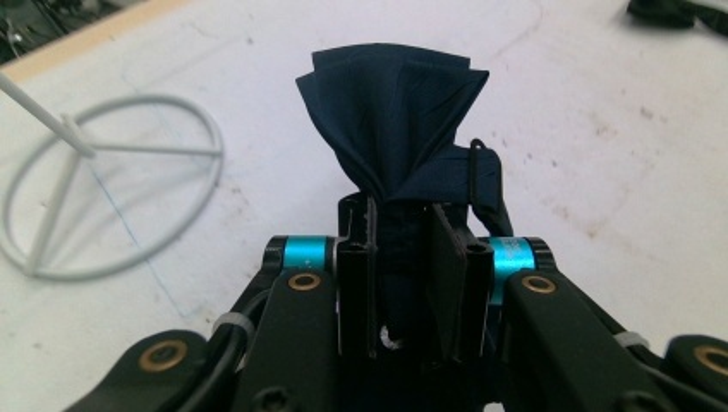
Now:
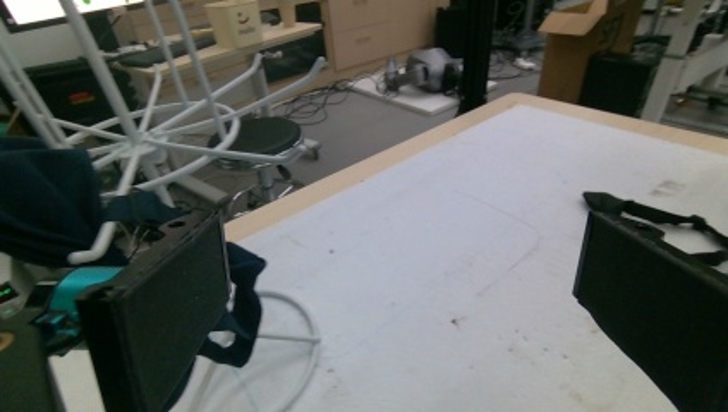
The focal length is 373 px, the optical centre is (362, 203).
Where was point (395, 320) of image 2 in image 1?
hidden
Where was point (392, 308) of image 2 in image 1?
hidden
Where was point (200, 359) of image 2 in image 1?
[62, 183]
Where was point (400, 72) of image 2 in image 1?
out of view
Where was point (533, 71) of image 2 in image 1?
out of view
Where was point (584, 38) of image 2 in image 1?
out of view
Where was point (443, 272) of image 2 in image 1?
hidden
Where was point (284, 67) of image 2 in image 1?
out of view
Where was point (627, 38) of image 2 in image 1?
out of view
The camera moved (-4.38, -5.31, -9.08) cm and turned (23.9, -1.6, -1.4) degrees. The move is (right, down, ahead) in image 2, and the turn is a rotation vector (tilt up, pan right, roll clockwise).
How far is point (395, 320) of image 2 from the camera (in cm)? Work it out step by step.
In image 1: hidden, so can't triangulate
Depth by eye ≈ 33.2 cm
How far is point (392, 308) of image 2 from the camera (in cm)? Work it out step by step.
In image 1: hidden, so can't triangulate
Depth by eye ≈ 34.3 cm
